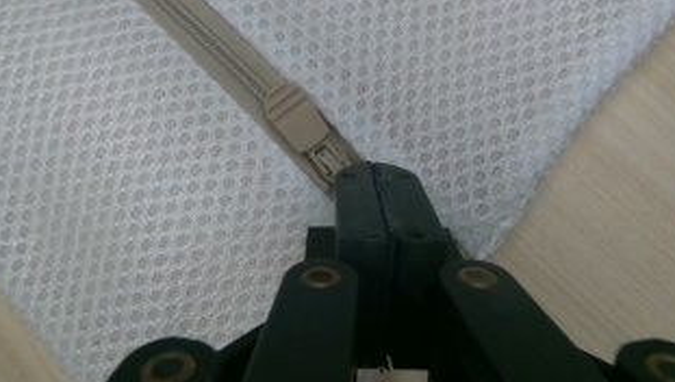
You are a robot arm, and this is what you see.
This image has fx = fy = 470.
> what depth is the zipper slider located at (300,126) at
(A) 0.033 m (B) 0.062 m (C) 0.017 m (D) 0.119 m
D
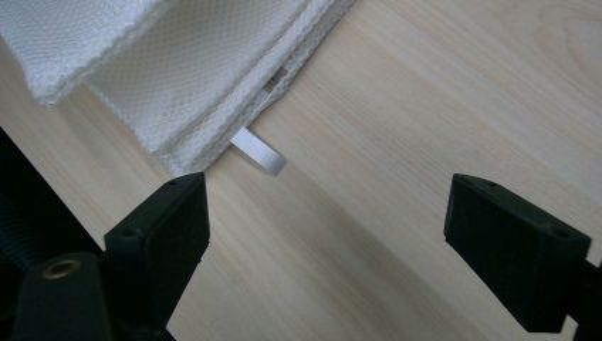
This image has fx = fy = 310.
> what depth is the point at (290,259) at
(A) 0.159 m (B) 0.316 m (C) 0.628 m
A
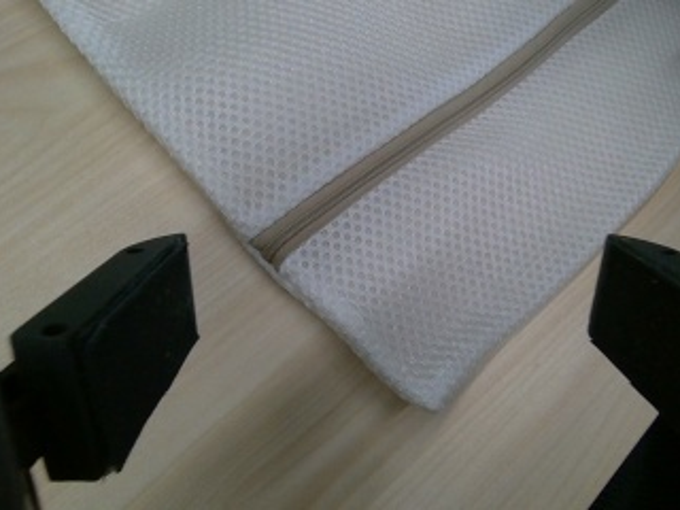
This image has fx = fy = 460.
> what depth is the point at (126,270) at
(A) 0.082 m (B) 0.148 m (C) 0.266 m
A
